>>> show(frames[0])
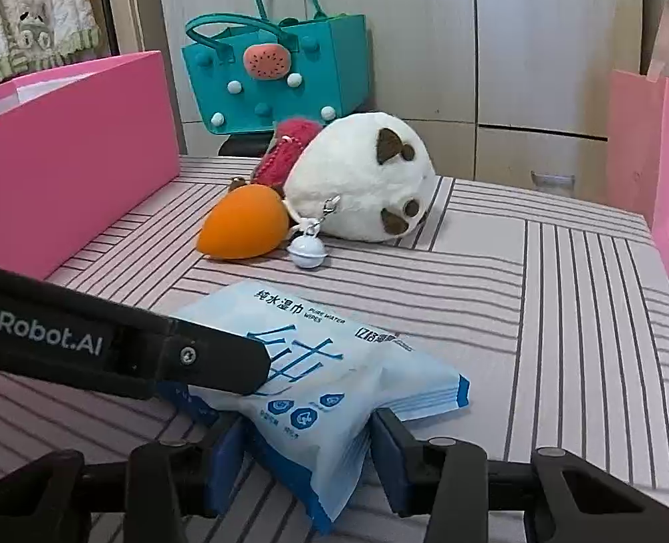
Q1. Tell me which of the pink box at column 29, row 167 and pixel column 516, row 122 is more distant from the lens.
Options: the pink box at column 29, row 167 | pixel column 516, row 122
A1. pixel column 516, row 122

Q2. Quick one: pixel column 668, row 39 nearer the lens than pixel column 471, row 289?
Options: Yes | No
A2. No

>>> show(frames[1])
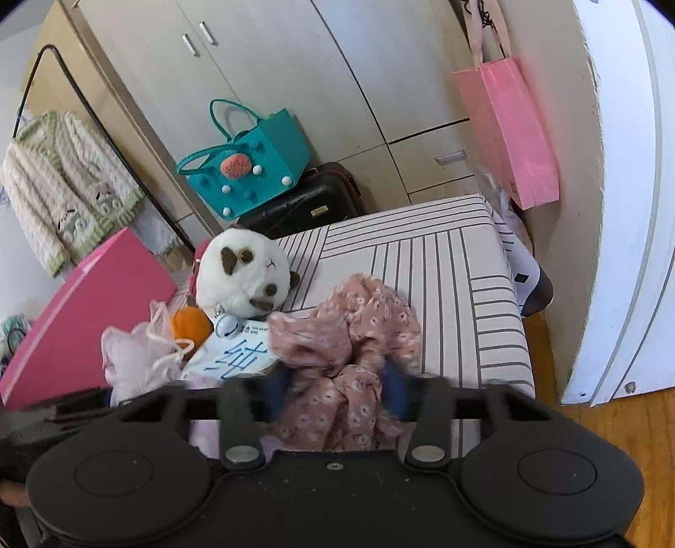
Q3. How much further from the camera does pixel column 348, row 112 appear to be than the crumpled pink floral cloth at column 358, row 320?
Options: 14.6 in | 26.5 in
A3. 26.5 in

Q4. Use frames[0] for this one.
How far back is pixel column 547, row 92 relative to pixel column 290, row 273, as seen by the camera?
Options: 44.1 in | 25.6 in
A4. 25.6 in

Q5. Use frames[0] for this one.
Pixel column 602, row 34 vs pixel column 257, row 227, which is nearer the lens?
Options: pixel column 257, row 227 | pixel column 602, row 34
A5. pixel column 257, row 227

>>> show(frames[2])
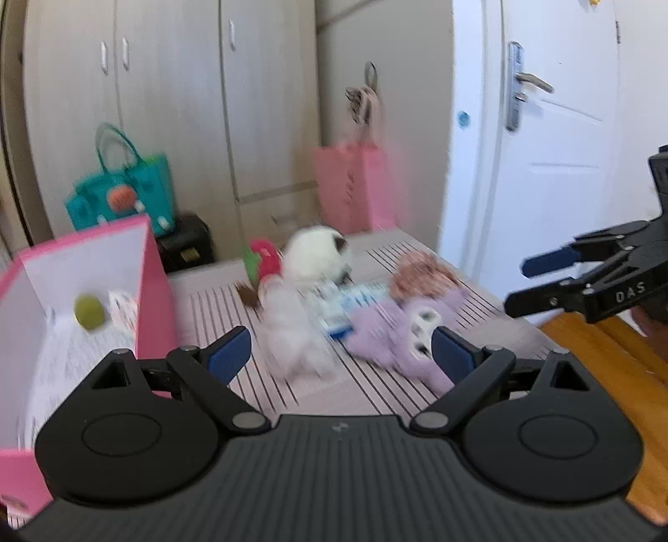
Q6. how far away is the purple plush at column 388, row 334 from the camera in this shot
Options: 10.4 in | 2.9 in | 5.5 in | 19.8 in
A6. 10.4 in

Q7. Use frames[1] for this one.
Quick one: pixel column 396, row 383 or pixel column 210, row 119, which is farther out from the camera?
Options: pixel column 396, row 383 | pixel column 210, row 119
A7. pixel column 210, row 119

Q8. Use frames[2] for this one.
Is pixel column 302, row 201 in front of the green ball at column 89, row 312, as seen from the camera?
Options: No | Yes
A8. No

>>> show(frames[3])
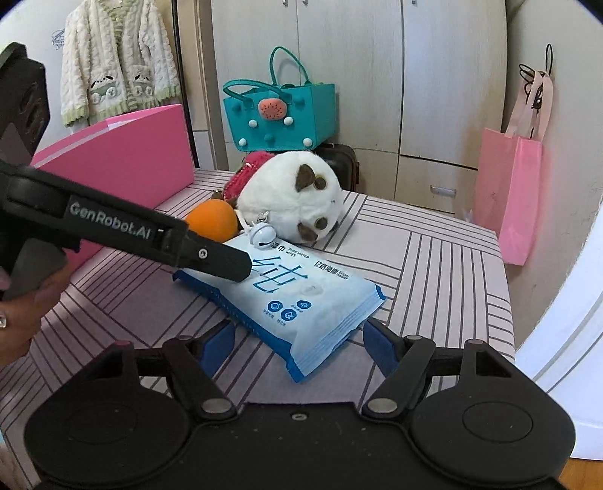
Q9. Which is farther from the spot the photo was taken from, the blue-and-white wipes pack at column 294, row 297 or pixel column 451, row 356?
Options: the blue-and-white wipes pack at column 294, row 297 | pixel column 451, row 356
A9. the blue-and-white wipes pack at column 294, row 297

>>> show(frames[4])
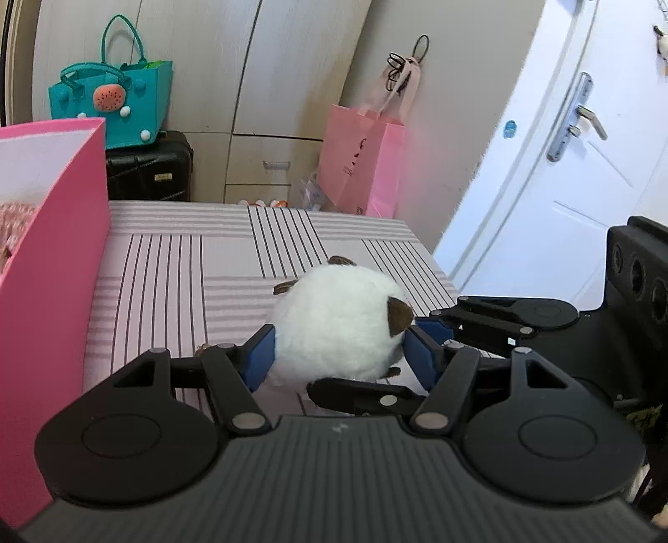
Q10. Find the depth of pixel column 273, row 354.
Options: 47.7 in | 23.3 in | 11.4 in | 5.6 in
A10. 5.6 in

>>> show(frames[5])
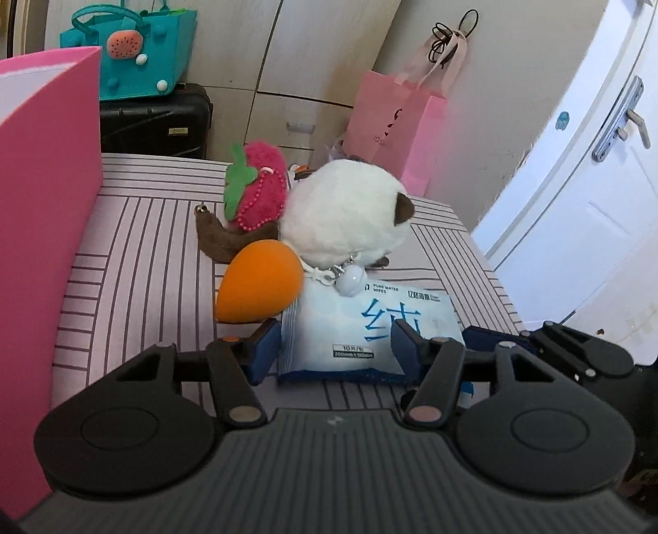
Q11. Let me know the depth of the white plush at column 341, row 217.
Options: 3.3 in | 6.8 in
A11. 6.8 in

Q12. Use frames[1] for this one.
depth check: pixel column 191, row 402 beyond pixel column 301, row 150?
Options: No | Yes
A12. No

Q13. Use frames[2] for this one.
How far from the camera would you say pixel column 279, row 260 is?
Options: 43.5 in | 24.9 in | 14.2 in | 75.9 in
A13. 14.2 in

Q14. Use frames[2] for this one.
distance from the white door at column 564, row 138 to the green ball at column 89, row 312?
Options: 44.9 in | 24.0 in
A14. 44.9 in

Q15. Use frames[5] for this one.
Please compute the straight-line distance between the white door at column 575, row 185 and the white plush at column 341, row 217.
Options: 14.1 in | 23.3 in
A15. 23.3 in

